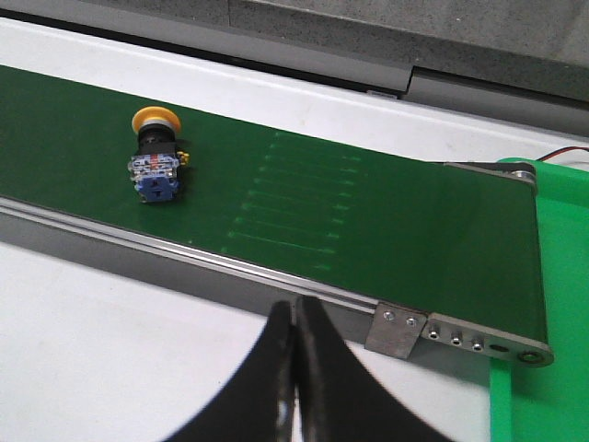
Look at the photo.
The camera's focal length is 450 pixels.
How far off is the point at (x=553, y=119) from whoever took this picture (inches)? It's about 20.8 in away.
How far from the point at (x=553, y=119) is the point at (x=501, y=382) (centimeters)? ~35.1 cm
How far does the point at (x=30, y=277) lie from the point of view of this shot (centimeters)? Approximately 37.3 cm.
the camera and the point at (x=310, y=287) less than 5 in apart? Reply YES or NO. NO
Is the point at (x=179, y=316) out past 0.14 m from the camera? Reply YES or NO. YES
